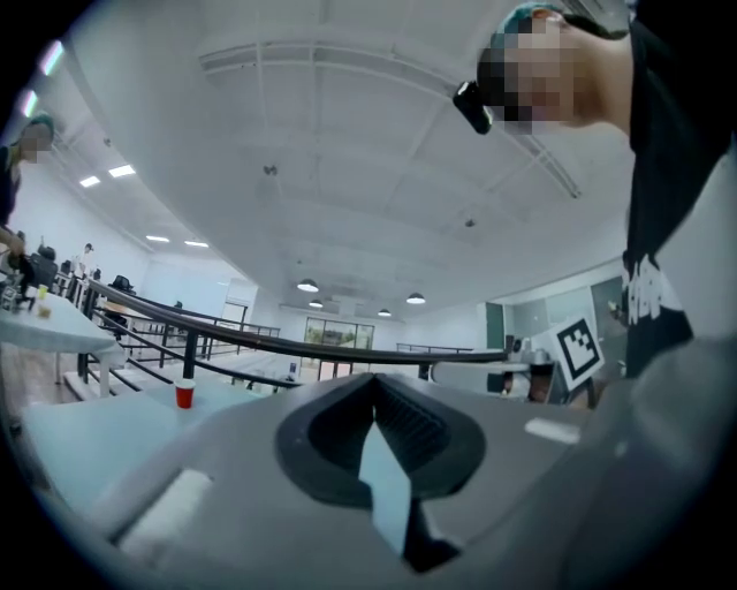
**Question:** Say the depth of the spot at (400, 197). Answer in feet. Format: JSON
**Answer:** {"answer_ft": 10.9}

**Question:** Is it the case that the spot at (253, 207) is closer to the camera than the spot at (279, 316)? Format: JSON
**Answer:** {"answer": true}

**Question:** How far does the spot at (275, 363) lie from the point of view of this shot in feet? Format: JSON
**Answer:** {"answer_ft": 24.9}

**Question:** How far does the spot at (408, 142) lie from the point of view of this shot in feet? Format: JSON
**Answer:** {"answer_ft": 7.0}

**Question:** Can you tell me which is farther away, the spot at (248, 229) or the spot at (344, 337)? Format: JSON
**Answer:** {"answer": "spot at (344, 337)"}

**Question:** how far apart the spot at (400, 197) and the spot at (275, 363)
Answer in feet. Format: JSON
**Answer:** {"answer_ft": 28.7}

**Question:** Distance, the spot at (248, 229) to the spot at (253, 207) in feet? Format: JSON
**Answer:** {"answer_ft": 1.7}

